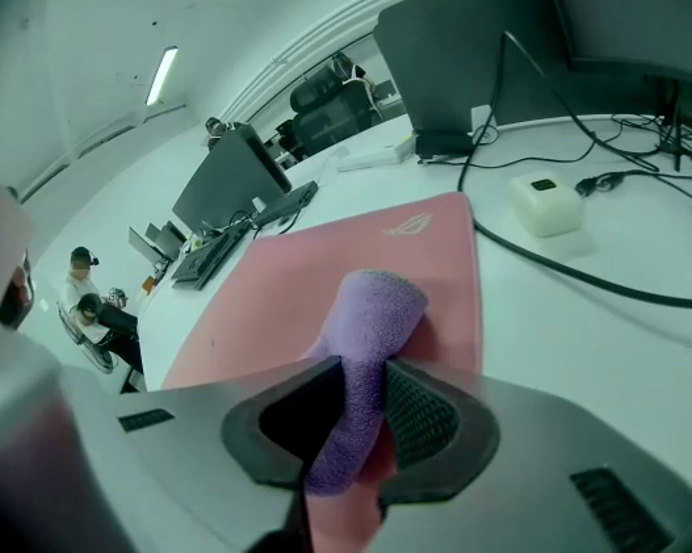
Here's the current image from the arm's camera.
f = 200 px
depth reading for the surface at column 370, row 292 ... 11.1 cm
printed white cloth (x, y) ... not visible
